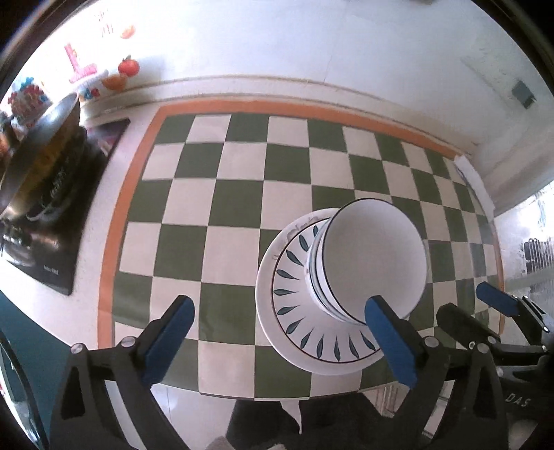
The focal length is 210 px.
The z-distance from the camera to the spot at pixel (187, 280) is 26.9 cm.
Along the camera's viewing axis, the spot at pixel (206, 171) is 32.4 cm out.
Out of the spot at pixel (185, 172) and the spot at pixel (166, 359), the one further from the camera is the spot at pixel (185, 172).
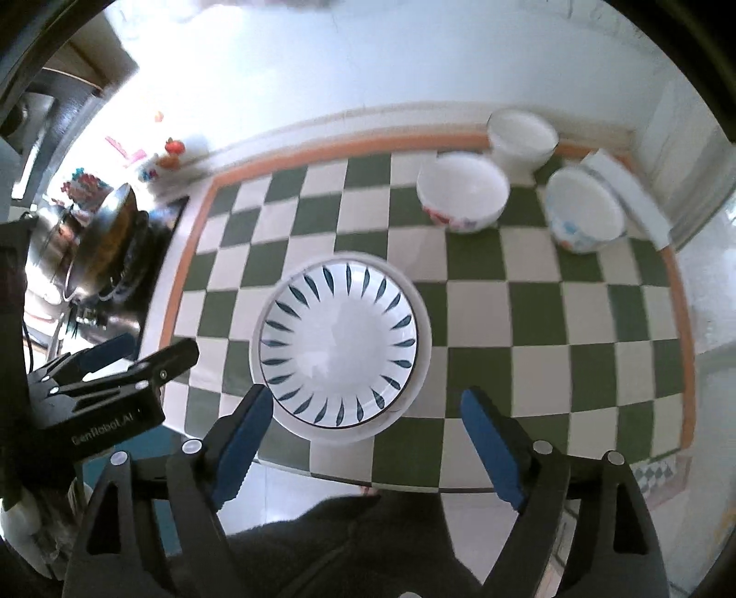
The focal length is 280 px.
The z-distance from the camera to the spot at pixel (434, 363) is 31.0 cm.
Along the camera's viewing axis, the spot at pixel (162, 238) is 52.2 cm out.
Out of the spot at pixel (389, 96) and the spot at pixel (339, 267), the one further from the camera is the spot at pixel (389, 96).
